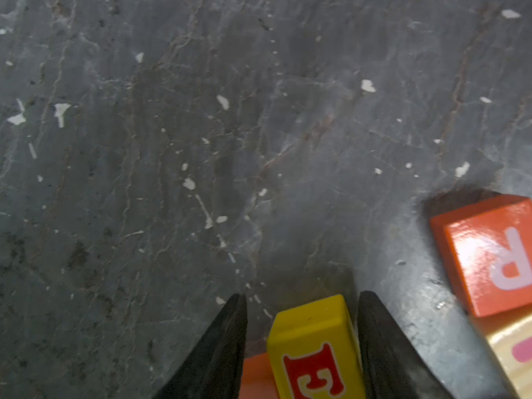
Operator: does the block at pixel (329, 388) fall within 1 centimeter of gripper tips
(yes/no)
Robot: no
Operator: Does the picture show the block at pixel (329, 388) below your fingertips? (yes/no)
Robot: yes
